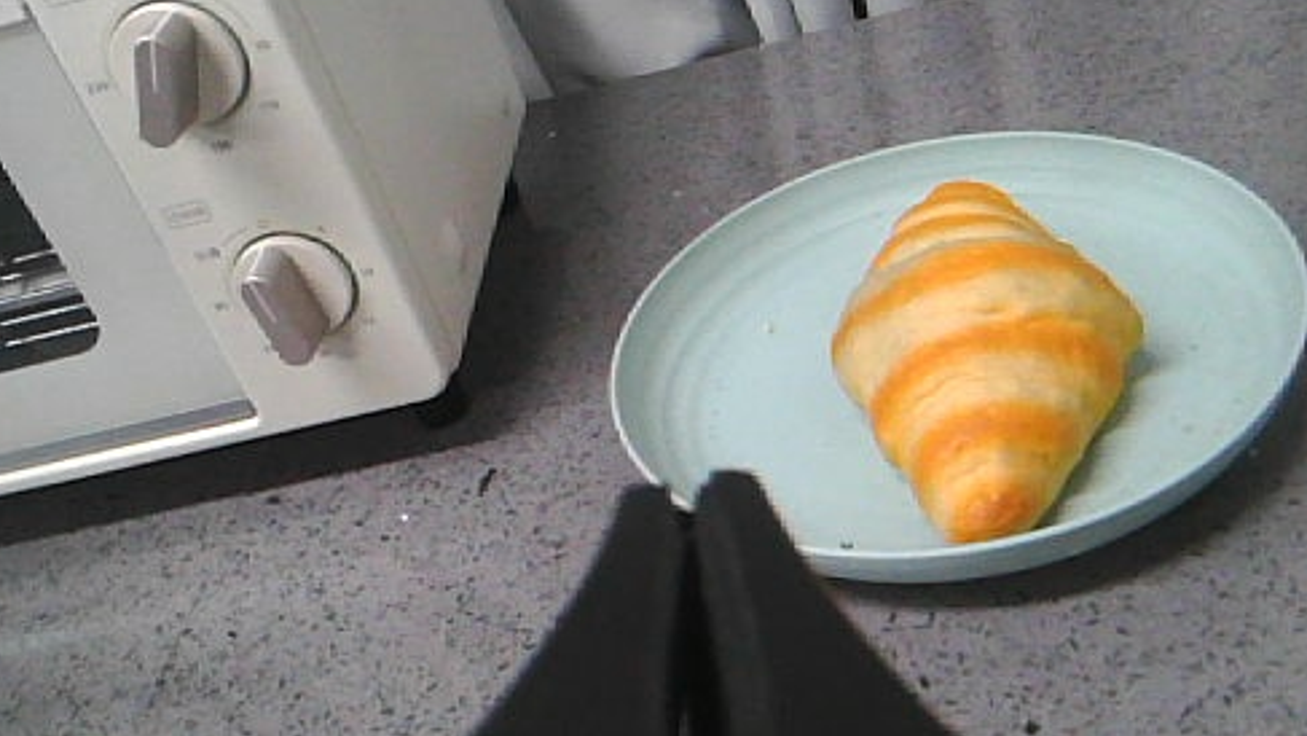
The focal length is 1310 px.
The breadth of the bread is about 7.8cm.
By my estimate, the pale green plate is 42.1cm from the camera.
